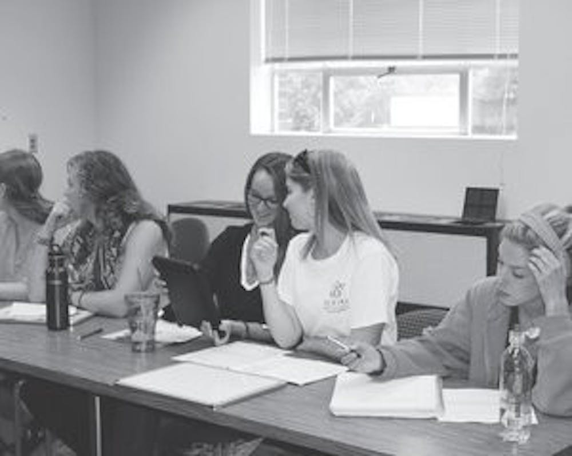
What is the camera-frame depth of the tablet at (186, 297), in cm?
275.6
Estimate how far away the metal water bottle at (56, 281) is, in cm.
300.4
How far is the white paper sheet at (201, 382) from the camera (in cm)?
235.2
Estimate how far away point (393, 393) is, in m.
2.176
